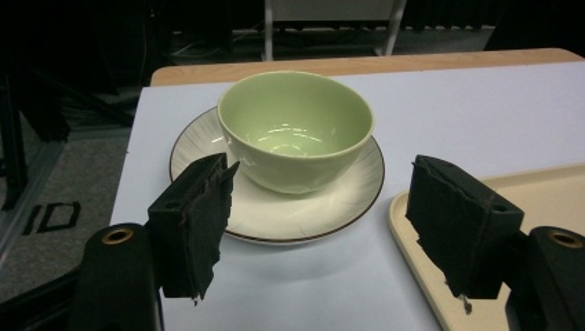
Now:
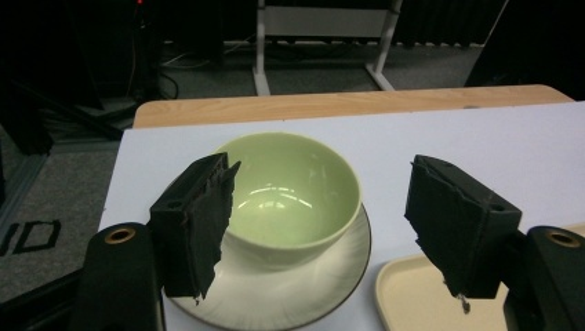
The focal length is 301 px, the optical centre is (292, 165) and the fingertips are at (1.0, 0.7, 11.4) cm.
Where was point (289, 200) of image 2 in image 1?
[302, 139]
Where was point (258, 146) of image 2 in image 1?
[269, 86]
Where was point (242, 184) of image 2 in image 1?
[258, 123]
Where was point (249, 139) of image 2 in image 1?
[258, 79]
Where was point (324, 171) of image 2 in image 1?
[336, 106]
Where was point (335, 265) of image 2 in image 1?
[349, 195]
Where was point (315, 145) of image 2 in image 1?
[327, 81]
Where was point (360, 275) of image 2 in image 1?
[373, 198]
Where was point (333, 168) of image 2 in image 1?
[344, 101]
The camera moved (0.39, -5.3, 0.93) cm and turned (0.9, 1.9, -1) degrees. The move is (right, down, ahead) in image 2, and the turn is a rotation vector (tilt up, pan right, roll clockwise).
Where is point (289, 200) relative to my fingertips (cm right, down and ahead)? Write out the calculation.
Match in image 1: (302, 139)
Lens distortion: small
With the camera's turn undone = (302, 139) rotated by (-0.9, -1.9, 1) degrees = (292, 144)
Parallax in y = 144 - 200 = -56 px
Pixels from centre = 144 - 165 = -21 px
Depth = (focal length × move down - pixels from centre × move ahead) / parallax = (301 × (-5.3) - (-21) × 0.93) / (-56) = (-1595.3 - (-19.53)) / (-56) = -1575.77 / (-56) = 28.1 cm
Right of the camera = (x - centre x) × depth / focal length = (289 - 292) × 28.1 / 301 = -0.3 cm
Down from the camera = (y - centre y) × depth / focal length = (200 - 165) × 28.1 / 301 = 3.3 cm
From the fingertips = (right, down, depth) - fingertips = (-0.3, 3.3, 28.1) - (1.0, 0.7, 11.4) = (-1.3, 2.6, 16.7) cm
Between the fingers? no
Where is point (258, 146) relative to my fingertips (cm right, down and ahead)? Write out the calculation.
Match in image 1: (269, 86)
Lens distortion: small
With the camera's turn undone = (269, 86) rotated by (-0.9, -1.9, 1) degrees = (260, 90)
Parallax in y = 90 - 146 = -56 px
Pixels from centre = 90 - 165 = -75 px
Depth = (focal length × move down - pixels from centre × move ahead) / parallax = (301 × (-5.3) - (-75) × 0.93) / (-56) = (-1595.3 - (-69.75)) / (-56) = -1525.55 / (-56) = 27.2 cm
Right of the camera = (x - centre x) × depth / focal length = (258 - 292) × 27.2 / 301 = -3.1 cm
Down from the camera = (y - centre y) × depth / focal length = (146 - 165) × 27.2 / 301 = -1.7 cm
From the fingertips = (right, down, depth) - fingertips = (-3.1, -1.7, 27.2) - (1.0, 0.7, 11.4) = (-4.1, -2.4, 15.8) cm
Between the fingers? no
